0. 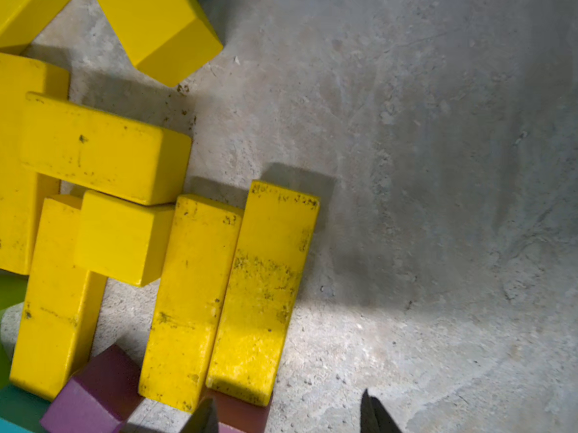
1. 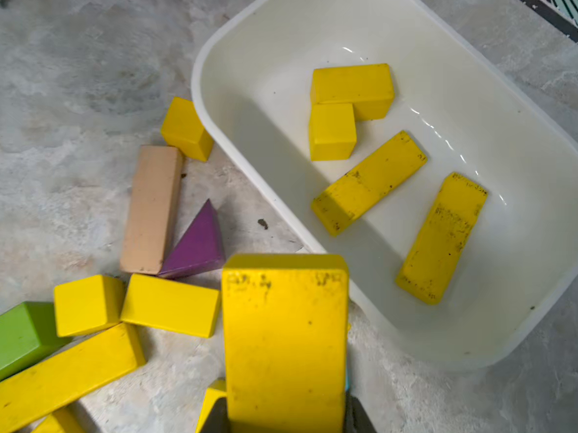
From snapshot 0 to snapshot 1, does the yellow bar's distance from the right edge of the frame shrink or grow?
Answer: shrink
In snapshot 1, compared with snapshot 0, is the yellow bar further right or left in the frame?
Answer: right
